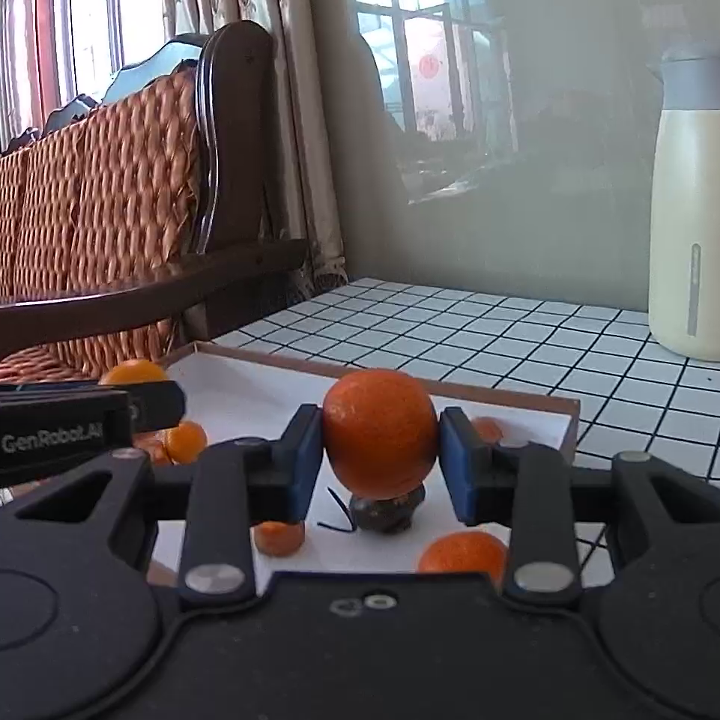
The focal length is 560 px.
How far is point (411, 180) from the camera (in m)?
0.77
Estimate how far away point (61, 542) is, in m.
0.06
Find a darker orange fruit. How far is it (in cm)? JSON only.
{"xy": [380, 419], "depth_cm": 13.1}
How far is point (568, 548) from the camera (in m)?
0.06
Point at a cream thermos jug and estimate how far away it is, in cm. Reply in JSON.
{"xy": [717, 243], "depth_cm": 40.1}
